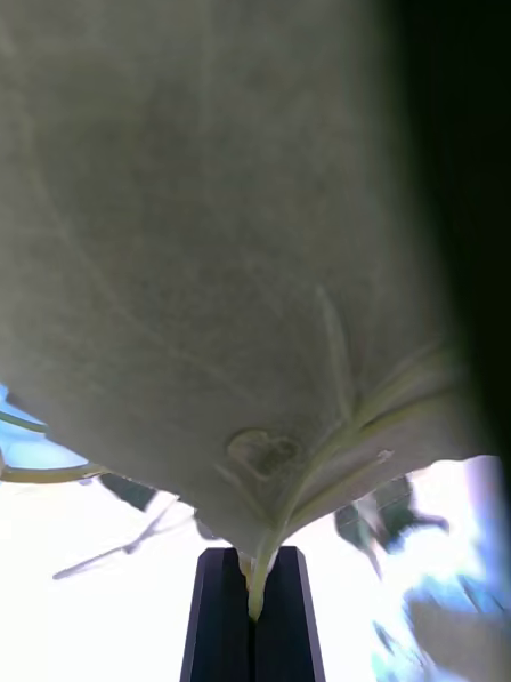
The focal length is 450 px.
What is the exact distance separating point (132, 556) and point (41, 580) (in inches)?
4.90

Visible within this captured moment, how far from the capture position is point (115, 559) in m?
0.47

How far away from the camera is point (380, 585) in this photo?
34.8cm

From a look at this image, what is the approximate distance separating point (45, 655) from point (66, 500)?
172 mm

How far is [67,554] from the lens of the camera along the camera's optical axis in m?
0.50

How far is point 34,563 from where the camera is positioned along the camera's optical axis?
0.52 metres

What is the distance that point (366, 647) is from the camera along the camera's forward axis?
32.4 centimetres

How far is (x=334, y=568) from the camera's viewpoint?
0.37 meters

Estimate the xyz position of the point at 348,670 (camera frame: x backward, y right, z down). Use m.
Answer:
(-0.319, 0.066, 0.234)

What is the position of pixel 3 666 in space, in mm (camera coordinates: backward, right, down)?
(-441, -253, 327)

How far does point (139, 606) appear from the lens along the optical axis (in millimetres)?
422

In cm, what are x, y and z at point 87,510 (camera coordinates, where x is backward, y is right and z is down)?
(-53.7, -20.4, 20.5)

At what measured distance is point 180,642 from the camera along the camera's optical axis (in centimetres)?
38.3

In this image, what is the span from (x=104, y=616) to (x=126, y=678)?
0.07 meters

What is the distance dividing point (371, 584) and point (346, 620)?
0.03 meters

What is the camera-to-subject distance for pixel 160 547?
1.499 feet
